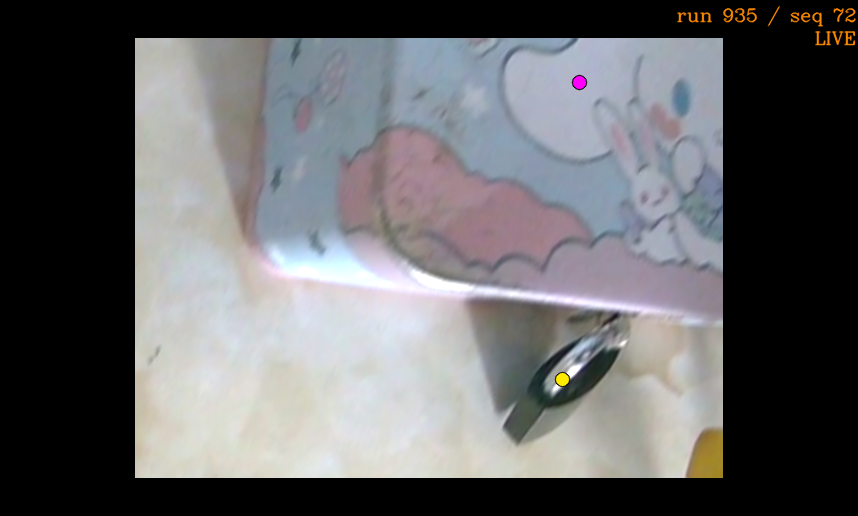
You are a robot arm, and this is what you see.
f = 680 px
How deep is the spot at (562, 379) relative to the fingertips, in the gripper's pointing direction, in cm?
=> 6.9 cm
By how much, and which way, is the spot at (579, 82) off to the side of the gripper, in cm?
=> right 4.2 cm
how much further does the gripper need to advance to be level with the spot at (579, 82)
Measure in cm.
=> 6.1 cm
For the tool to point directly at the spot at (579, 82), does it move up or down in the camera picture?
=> up
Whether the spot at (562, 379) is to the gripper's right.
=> yep
